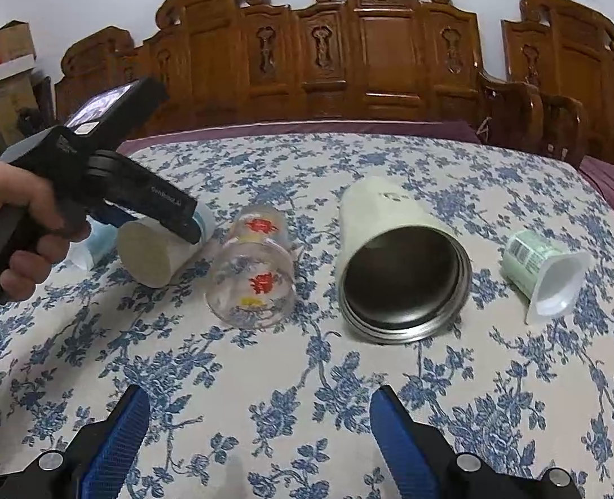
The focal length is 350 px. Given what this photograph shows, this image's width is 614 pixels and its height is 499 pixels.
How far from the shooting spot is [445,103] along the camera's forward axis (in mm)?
1138

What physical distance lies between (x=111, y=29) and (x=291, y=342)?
1.856 metres

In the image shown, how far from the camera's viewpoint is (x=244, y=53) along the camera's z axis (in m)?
1.247

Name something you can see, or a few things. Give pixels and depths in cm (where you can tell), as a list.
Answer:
- glass [256, 272]
- small green-labelled yogurt pot [544, 272]: 22.2 cm

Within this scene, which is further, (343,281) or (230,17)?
(230,17)

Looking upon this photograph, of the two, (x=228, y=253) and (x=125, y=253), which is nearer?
(x=228, y=253)

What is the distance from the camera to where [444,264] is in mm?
239

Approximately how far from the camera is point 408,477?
0.079 m

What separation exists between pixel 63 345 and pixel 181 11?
5.040 ft

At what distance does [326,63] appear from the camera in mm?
1195

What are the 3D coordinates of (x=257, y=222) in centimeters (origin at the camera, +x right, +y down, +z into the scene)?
(-3.9, -2.1, 27.5)

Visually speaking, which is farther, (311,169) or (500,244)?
(311,169)

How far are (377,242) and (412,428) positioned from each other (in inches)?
6.37

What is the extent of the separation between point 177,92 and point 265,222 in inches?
54.83

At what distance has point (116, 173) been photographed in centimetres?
19.1

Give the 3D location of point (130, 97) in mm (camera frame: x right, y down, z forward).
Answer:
(-121, -115, 211)

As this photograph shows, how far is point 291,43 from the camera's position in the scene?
1.194 m

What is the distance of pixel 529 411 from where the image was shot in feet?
0.580
